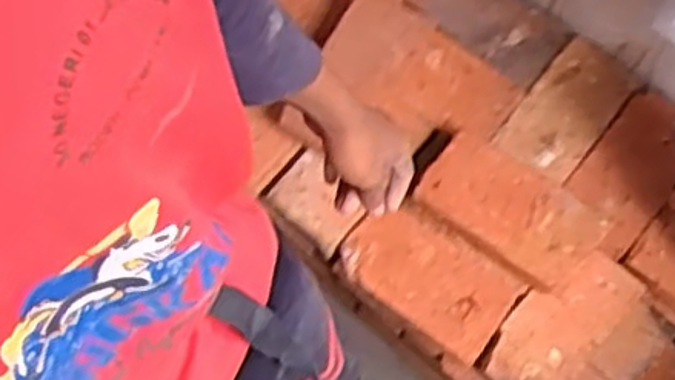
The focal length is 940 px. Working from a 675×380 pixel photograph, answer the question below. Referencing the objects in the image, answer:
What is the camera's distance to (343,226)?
3.535 ft

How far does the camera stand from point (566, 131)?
1099 millimetres

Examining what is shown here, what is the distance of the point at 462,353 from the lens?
3.333ft

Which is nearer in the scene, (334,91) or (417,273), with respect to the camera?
(334,91)

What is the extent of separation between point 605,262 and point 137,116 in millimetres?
822

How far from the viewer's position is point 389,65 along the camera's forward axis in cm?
108.7

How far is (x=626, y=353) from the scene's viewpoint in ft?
3.44

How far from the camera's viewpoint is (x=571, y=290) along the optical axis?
1.02m

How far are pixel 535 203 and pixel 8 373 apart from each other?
2.441 feet

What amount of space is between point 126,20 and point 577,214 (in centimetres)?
78.5

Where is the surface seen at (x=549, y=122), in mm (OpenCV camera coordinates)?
(250, -80, 1101)

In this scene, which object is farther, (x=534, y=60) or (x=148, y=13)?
(x=534, y=60)

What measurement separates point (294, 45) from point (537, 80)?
57.3 cm

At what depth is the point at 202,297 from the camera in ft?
1.54

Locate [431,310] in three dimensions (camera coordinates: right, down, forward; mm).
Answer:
(103, 132, 1032)

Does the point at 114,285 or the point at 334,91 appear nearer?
the point at 114,285

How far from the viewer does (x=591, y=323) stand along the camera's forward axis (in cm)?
102.9

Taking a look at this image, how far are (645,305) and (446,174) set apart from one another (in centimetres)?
27.5

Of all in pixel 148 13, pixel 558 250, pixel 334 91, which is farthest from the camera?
pixel 558 250

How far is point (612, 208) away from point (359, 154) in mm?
468

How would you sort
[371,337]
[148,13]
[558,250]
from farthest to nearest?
[371,337] > [558,250] > [148,13]

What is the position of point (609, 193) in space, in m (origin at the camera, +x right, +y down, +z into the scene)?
(0.310, 0.003, 1.059)

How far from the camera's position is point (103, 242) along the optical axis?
34.5 centimetres
